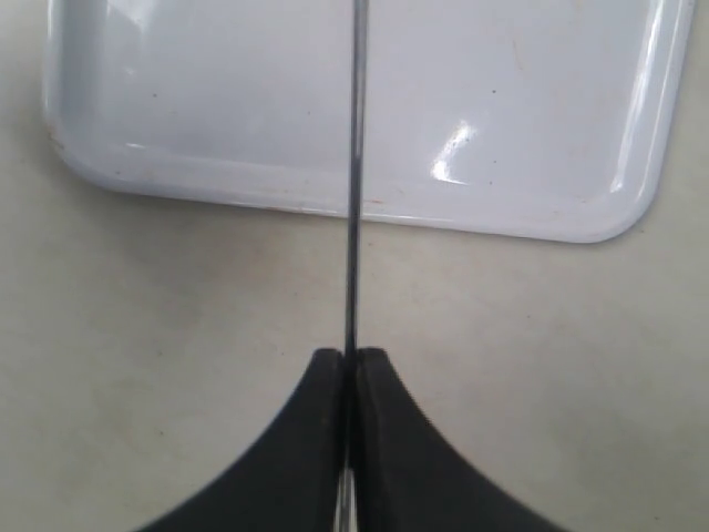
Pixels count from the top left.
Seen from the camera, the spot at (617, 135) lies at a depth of 24.9 cm.
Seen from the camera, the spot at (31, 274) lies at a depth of 23.7 cm.
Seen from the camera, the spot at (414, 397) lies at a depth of 26.5 cm.
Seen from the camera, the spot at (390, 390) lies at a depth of 9.7 cm.
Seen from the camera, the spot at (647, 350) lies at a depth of 27.4 cm.
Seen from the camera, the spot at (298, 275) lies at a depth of 24.9 cm.
